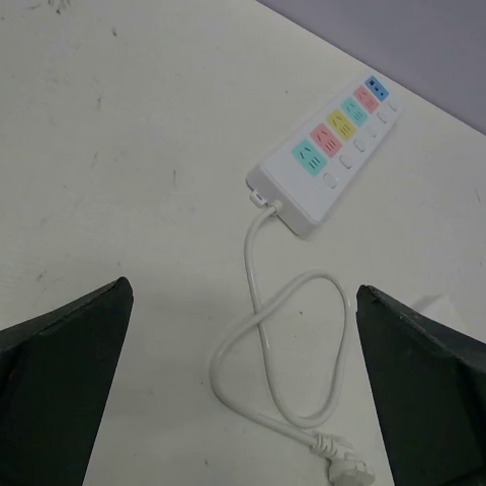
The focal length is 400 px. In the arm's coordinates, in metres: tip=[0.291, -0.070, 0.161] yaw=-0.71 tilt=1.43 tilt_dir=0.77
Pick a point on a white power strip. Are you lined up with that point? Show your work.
White power strip: pixel (314, 166)
Going straight down, the gripper lands at: (133, 368)
Gap right in the image ≈ 0.135 m
Gap up in the image ≈ 0.207 m
Image right, in the arm's axes = (cos(yaw), sin(yaw)) = (cos(-0.71), sin(-0.71)) = (0.758, -0.652)
Image up, in the arm's axes = (-sin(yaw), cos(yaw)) = (0.652, 0.758)
Move = gap right × image right + gap up × image up = 0.135 × (0.758, -0.652) + 0.207 × (0.652, 0.758) = (0.237, 0.069) m
New position = tip + move = (0.291, -0.070) + (0.237, 0.069) = (0.528, -0.001) m
Distance to move = √(0.237² + 0.069²) = 0.247 m
Lined up (within 0.02 m)? 0.247 ≥ 0.02, so no
